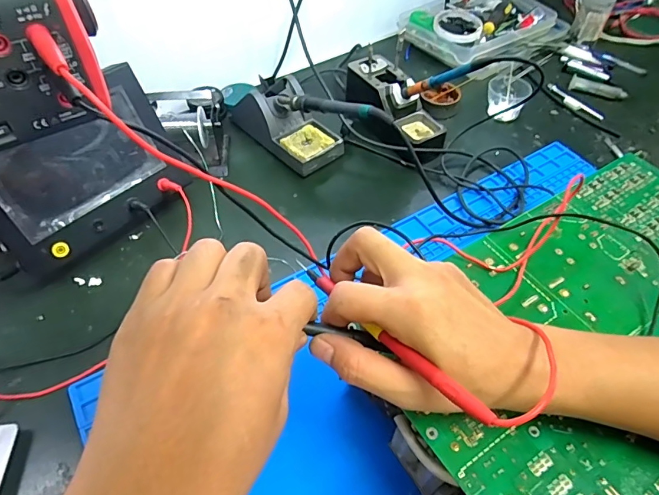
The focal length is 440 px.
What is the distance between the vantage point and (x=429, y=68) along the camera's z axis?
2.654ft

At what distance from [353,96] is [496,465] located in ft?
1.850

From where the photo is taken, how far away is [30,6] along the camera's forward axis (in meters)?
0.224

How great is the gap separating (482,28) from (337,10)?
28.8 cm

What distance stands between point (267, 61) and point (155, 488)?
2.463 feet

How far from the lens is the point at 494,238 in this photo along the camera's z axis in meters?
0.387

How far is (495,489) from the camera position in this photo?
0.261 meters

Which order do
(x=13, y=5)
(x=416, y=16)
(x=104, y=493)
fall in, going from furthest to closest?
1. (x=416, y=16)
2. (x=13, y=5)
3. (x=104, y=493)

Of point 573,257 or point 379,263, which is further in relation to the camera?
point 573,257

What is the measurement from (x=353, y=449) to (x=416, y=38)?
2.387ft

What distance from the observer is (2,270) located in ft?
1.536

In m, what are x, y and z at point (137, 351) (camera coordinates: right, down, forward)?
(-0.078, 0.042, 0.181)

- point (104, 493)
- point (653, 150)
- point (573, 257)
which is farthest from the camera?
point (653, 150)

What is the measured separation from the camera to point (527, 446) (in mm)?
277

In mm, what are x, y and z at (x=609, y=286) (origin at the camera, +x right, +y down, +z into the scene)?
(229, 32, 354)

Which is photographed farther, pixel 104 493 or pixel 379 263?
pixel 379 263

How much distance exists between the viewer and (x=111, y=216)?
0.503m

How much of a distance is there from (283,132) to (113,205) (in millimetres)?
252

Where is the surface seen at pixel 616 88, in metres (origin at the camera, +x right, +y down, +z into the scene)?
(0.491, -0.272, 0.739)

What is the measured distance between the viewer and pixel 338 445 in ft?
1.250

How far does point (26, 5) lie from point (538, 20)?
0.905 meters

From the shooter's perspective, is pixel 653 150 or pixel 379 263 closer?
pixel 379 263

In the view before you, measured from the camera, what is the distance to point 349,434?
1.263 ft
